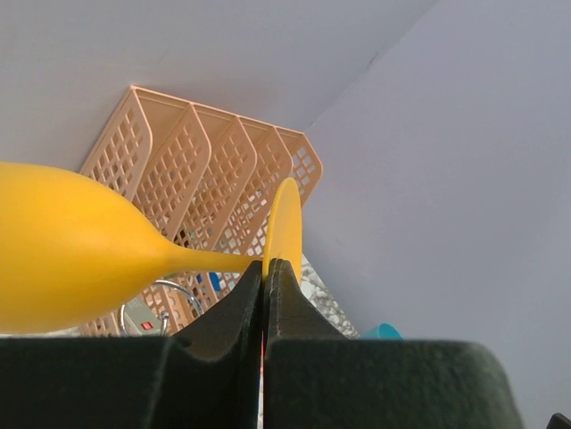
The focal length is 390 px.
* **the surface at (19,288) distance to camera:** 14.5 centimeters.
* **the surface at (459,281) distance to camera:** 82.8 centimeters.
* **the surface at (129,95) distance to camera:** 43.5 centimeters.
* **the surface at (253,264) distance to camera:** 13.6 centimeters.
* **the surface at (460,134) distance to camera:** 77.1 centimeters.
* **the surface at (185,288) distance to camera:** 63.2 centimeters.
